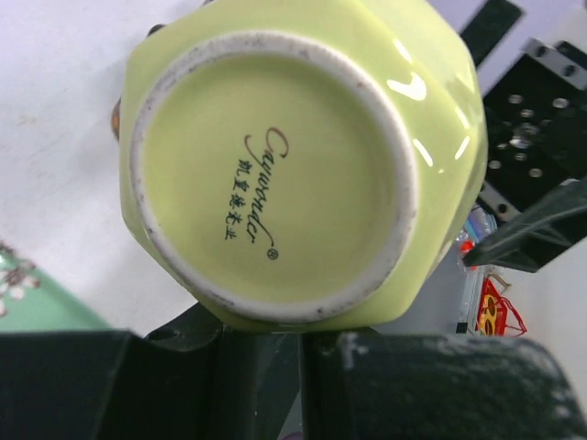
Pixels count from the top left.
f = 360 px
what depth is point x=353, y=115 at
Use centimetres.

6.3 cm

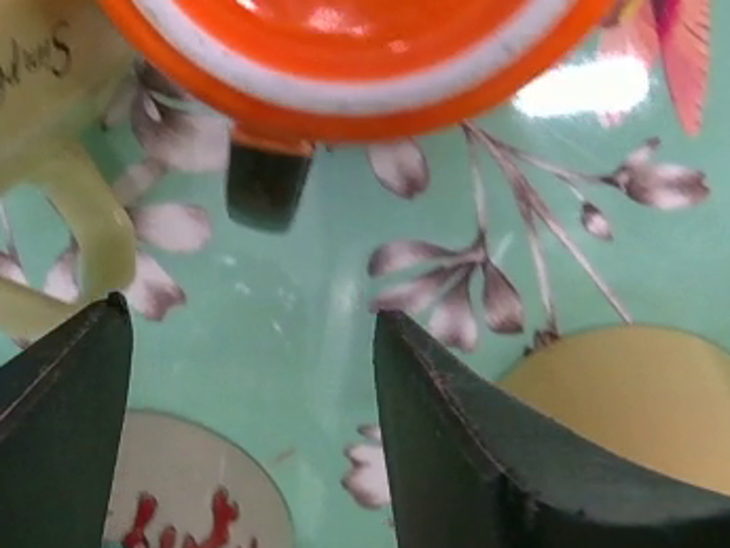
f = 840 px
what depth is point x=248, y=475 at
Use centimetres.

25.3 cm

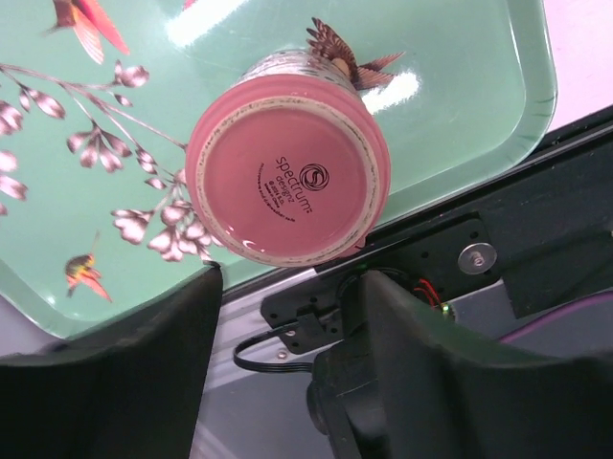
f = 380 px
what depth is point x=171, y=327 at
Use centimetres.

9.2 cm

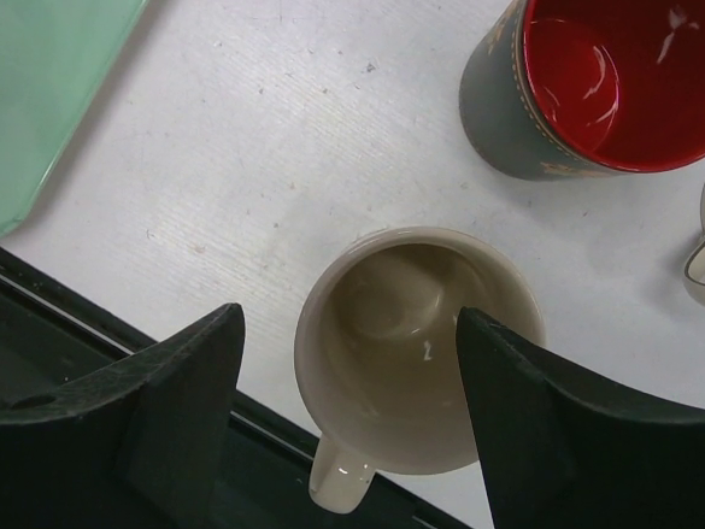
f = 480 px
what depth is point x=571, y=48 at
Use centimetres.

27.4 cm

